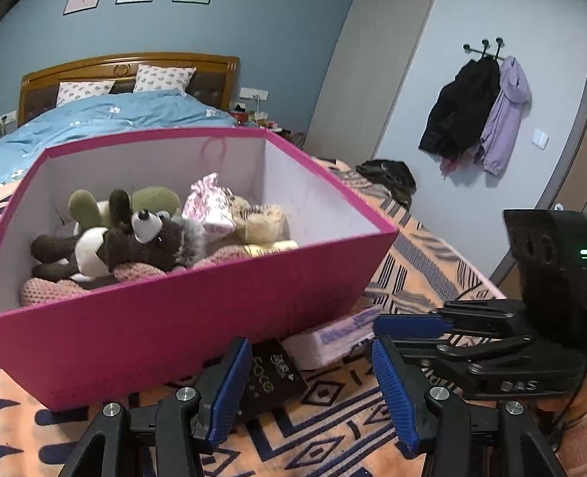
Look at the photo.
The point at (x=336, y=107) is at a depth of 2151 millimeters.
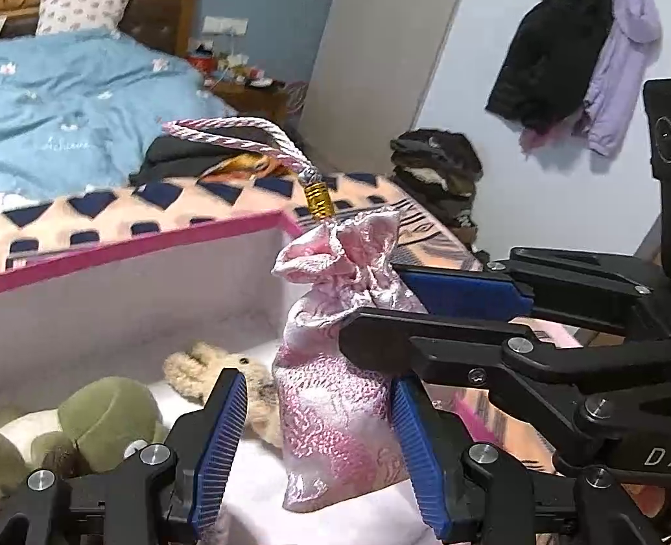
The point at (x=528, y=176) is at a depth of 1453 millimeters.
